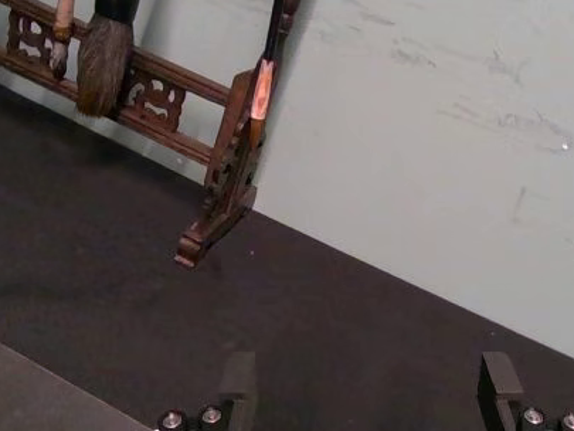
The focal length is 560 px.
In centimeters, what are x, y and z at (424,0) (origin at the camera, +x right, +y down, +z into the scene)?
(8.9, -13.9, 34.9)

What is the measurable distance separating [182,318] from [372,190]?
0.166m

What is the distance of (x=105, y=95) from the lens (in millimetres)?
376

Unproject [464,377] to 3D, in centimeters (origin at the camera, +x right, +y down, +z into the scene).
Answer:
(11.5, 10.5, 35.6)

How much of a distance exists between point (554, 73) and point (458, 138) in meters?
0.074

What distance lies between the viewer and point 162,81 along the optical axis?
386 mm

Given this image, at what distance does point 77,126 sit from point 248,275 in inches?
8.48

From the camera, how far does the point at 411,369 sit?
350 mm

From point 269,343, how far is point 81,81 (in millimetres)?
206

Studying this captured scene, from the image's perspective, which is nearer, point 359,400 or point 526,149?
point 359,400

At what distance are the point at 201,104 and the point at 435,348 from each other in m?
0.248

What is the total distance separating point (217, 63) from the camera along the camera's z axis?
42.3cm

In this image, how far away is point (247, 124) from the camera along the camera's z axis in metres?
0.358

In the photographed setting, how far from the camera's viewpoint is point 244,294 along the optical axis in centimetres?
36.8

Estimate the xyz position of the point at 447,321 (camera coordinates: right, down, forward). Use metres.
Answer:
(0.117, 0.077, 0.401)

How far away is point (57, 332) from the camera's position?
0.302 meters

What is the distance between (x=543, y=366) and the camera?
15.19 inches

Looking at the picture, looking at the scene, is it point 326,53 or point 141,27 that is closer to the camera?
point 326,53

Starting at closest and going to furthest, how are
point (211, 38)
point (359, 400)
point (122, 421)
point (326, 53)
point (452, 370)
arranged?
1. point (122, 421)
2. point (359, 400)
3. point (452, 370)
4. point (326, 53)
5. point (211, 38)

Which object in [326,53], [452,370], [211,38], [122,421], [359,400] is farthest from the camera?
[211,38]

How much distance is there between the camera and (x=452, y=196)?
391 millimetres

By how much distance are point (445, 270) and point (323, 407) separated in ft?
0.521

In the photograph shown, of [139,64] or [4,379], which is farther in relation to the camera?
[139,64]
